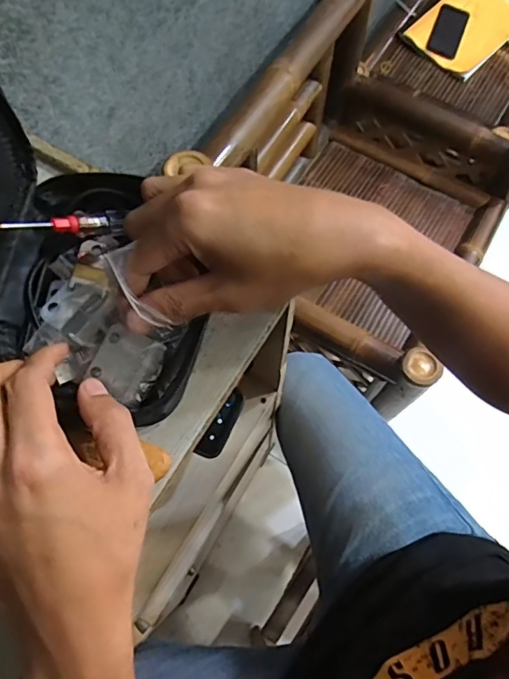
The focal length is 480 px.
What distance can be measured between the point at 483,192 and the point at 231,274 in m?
0.996

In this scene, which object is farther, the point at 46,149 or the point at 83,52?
the point at 83,52

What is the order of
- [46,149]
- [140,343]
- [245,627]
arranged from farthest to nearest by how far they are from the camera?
[245,627] > [46,149] > [140,343]

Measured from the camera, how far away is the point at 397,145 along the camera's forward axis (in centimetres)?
117.5

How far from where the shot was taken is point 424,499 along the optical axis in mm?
592

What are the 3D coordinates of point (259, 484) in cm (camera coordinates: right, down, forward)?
(1.2, 35.4, 117.1)

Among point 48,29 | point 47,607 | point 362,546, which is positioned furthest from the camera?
point 362,546

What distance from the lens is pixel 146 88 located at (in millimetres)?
625

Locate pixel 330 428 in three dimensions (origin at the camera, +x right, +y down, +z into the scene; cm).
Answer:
(10.6, 12.4, 66.7)

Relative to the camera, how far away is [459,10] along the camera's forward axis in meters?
1.209

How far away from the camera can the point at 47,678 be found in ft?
0.756

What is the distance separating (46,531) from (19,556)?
0.019 m

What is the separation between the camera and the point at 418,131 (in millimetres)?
1097

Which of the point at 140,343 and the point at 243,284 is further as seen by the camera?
the point at 140,343

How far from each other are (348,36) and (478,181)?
44.4 cm

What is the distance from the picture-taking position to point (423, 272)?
0.893 feet

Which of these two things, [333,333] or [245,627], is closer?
[333,333]

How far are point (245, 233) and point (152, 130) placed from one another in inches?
20.00

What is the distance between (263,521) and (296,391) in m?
0.568

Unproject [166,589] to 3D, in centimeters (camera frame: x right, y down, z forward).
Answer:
(-14.4, 41.0, 78.4)

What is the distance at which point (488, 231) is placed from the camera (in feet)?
3.390

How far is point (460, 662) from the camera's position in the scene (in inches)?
14.12

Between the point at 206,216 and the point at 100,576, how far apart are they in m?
0.188
